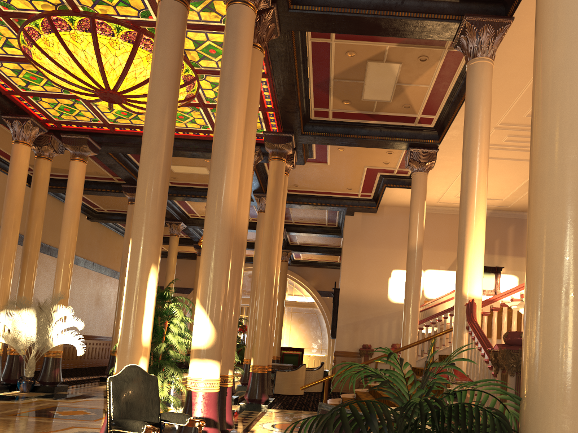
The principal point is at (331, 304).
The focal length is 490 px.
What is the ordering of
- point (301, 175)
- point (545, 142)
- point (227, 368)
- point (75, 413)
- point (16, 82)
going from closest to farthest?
point (545, 142), point (227, 368), point (75, 413), point (16, 82), point (301, 175)

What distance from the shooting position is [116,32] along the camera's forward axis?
7607 millimetres

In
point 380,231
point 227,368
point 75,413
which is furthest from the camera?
point 380,231

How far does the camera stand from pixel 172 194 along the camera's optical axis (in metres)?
15.6

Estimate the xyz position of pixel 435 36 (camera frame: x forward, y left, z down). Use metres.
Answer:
(7.05, -1.49, -3.84)

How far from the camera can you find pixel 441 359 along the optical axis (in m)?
10.4

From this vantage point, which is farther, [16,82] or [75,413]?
[16,82]

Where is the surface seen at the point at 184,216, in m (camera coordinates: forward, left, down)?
(18.89, 5.57, -3.38)

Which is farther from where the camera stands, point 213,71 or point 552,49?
point 213,71

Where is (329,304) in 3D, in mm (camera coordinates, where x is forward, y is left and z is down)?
(27531, -128, 50)

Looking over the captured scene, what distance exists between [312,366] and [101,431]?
21.9 m

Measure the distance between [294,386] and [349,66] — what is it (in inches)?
331

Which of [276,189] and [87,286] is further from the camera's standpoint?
[87,286]

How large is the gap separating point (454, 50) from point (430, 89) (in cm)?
119

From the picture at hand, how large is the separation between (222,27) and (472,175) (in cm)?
452

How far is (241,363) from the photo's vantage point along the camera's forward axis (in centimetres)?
2422

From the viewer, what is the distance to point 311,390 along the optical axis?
15126 mm

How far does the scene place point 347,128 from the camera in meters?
10.5

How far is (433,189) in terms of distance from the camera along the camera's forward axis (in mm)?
14692

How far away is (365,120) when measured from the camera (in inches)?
408

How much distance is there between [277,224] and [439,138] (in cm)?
390

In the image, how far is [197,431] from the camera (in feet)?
17.3

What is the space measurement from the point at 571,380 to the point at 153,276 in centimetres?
470
